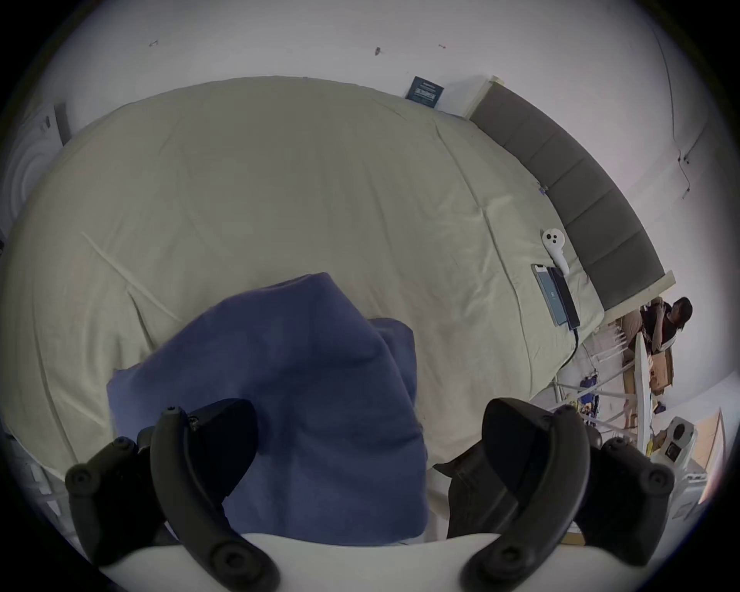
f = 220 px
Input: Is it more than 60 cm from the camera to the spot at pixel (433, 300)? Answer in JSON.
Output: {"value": false}
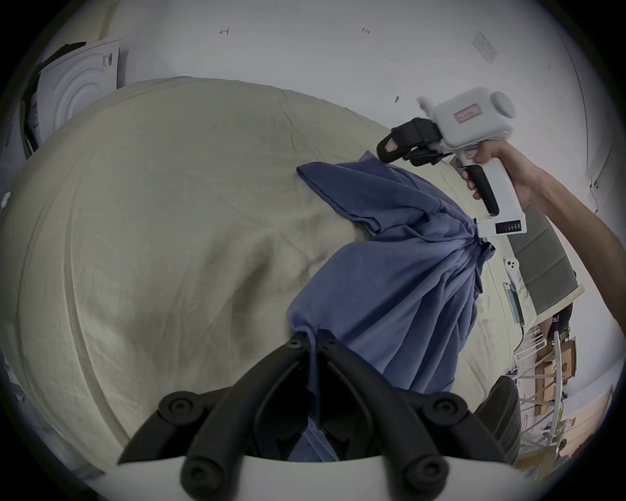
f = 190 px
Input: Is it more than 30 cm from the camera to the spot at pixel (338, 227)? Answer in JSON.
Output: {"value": false}
